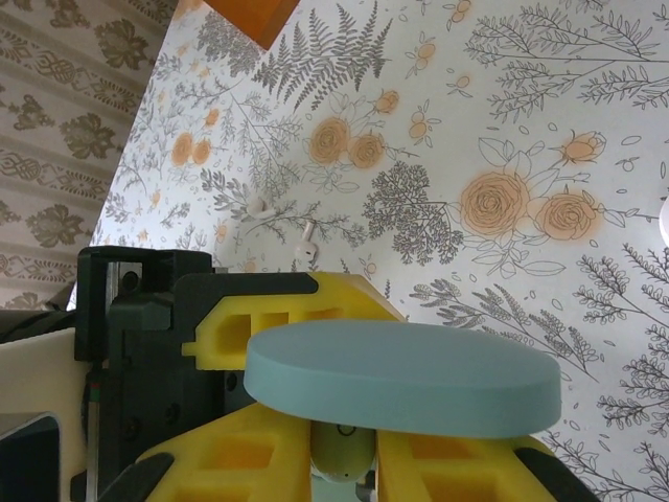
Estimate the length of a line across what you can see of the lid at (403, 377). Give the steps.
Actual span ≈ 5.4 cm
Endpoints: (246, 363), (560, 391)
Apparent span = √((560 - 246)² + (391 - 363)²) = 315 px
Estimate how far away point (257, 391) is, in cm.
7.2
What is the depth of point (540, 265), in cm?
22.6
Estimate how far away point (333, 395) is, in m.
0.064
